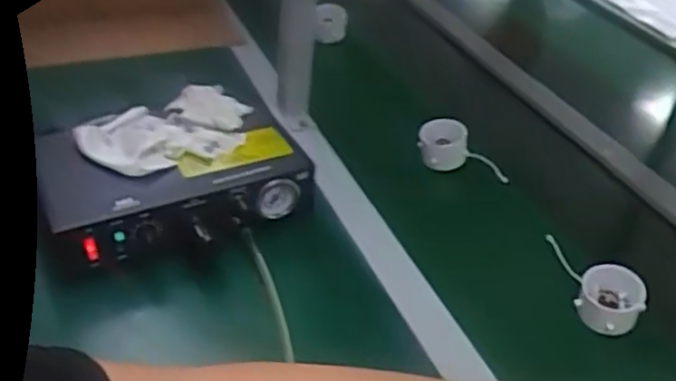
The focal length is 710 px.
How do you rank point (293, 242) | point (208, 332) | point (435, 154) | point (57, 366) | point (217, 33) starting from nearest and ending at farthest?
1. point (57, 366)
2. point (208, 332)
3. point (293, 242)
4. point (435, 154)
5. point (217, 33)

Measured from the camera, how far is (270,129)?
718 mm

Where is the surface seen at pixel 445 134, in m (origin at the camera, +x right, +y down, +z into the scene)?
(0.124, -0.064, 0.813)

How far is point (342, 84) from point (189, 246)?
0.551 m

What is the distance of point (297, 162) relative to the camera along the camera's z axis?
0.677 meters

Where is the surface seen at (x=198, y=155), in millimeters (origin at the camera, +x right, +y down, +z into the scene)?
(-133, -33, 673)

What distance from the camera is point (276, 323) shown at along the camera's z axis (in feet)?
2.023

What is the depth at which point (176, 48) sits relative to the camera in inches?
42.15

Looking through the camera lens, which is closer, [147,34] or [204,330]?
[204,330]

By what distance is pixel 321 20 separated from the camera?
1066 mm

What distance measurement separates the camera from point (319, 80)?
1119mm

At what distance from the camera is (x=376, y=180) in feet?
3.039

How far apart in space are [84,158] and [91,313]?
144mm

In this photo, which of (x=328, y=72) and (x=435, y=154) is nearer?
(x=435, y=154)

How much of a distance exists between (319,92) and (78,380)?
2.629 feet

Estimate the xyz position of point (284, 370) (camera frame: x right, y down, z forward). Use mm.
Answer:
(-37, 122, 478)

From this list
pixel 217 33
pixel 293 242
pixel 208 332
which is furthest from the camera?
pixel 217 33

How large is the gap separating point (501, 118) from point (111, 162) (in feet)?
2.044

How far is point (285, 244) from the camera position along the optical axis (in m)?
0.688

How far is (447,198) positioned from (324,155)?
0.548 feet

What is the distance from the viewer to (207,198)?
2.078ft

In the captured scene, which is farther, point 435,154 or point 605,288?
point 435,154

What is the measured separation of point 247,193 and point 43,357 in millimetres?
293
